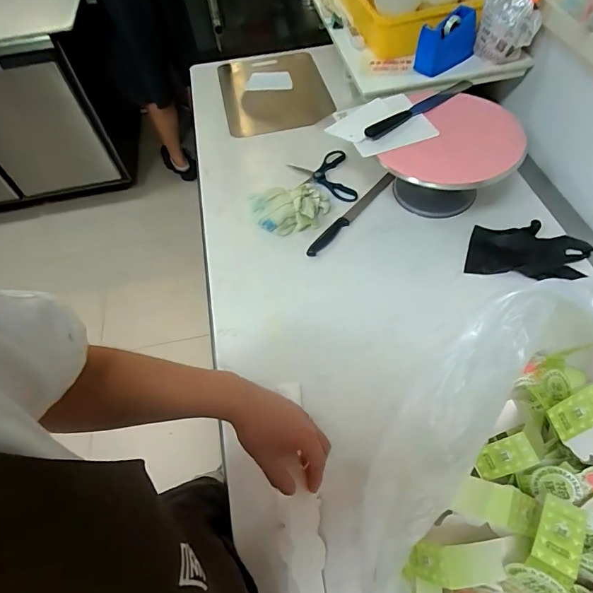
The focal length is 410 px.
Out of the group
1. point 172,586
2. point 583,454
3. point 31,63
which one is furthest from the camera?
point 31,63

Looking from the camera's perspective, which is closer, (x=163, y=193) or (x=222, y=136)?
(x=222, y=136)

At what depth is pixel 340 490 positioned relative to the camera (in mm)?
542

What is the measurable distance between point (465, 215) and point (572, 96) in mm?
323

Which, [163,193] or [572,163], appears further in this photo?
[163,193]

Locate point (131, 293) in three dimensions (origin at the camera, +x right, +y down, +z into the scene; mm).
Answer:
(-755, -11, 1909)

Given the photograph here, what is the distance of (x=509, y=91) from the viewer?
94.8 centimetres

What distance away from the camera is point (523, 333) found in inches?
16.09

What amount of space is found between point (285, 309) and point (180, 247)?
3.989ft

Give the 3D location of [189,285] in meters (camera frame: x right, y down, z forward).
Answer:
(-0.474, -0.046, 1.848)

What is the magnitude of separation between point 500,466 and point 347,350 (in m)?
0.34

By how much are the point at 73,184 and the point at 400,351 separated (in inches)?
82.31

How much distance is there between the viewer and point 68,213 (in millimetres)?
2184

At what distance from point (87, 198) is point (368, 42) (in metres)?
1.81

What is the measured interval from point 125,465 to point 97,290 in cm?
179.4

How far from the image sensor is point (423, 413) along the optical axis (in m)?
0.41

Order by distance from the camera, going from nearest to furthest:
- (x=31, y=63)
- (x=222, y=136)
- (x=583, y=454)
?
(x=583, y=454) < (x=222, y=136) < (x=31, y=63)

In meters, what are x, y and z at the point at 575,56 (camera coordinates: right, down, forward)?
(0.545, -0.467, 0.786)

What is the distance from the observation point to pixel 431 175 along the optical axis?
0.81m

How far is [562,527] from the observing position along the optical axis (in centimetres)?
34.3

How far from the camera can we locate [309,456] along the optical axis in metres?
0.49

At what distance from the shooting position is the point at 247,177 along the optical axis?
0.97 meters

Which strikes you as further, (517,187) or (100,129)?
(100,129)
